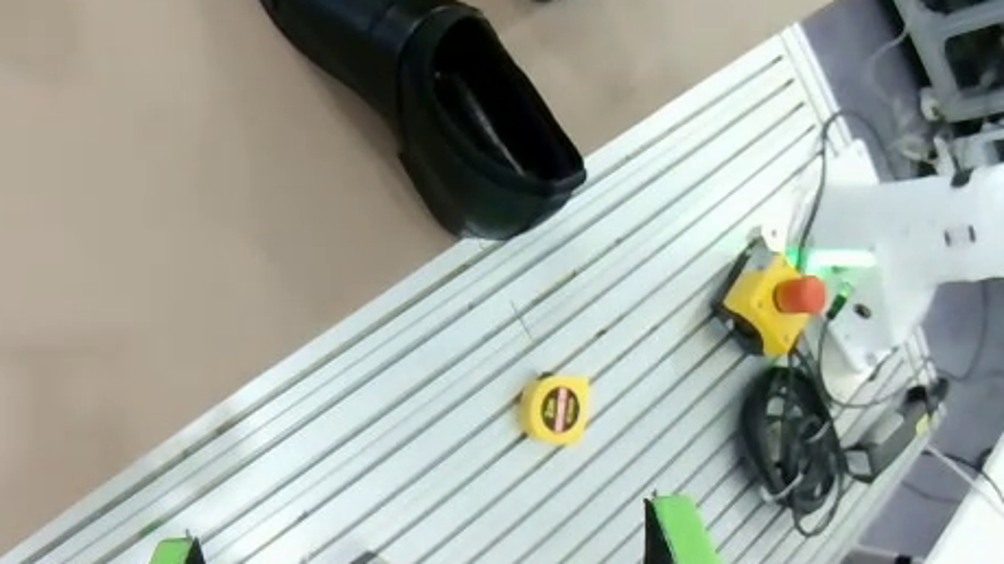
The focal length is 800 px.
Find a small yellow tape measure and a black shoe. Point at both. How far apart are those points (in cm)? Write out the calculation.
Small yellow tape measure: at (556, 398), depth ≈ 66.0 cm
Black shoe: at (493, 167), depth ≈ 41.0 cm
Difference across the image ≈ 16.8 cm
Depth difference = 66.0 - 41.0 = 25.0 cm
Distance = √(difference across the image² + depth difference²) = √(16.8² + 25.0²) = 30.1 cm
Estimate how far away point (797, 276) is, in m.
0.723
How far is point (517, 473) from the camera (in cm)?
66.8
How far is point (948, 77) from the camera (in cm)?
202.4
